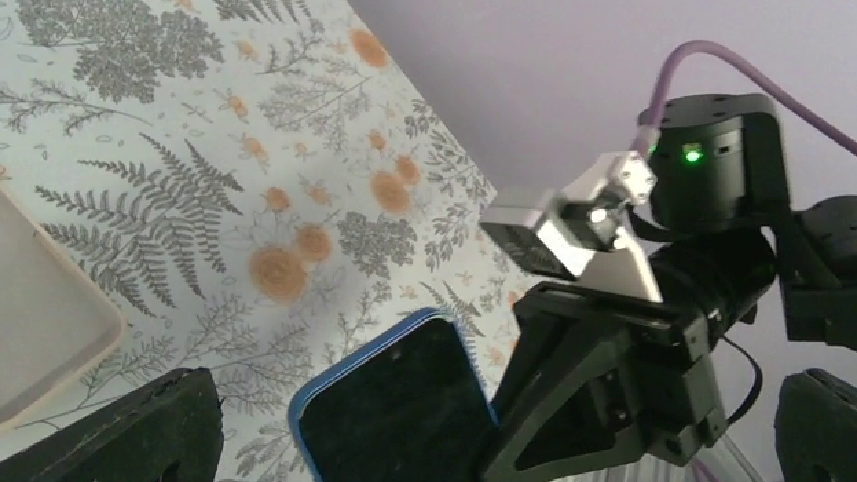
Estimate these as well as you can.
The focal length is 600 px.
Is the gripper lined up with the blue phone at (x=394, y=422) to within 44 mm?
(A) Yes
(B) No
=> B
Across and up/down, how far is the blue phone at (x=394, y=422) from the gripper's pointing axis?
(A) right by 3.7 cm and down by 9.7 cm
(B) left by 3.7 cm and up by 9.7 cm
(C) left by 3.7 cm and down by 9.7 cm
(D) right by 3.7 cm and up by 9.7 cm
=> C
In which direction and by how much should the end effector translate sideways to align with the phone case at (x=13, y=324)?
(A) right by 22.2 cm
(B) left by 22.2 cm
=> B
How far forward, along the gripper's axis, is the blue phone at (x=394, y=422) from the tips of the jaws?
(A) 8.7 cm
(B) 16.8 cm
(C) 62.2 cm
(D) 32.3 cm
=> A
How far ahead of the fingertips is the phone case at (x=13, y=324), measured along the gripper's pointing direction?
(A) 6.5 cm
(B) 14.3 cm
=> B
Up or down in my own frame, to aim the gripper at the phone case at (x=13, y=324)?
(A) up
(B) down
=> B
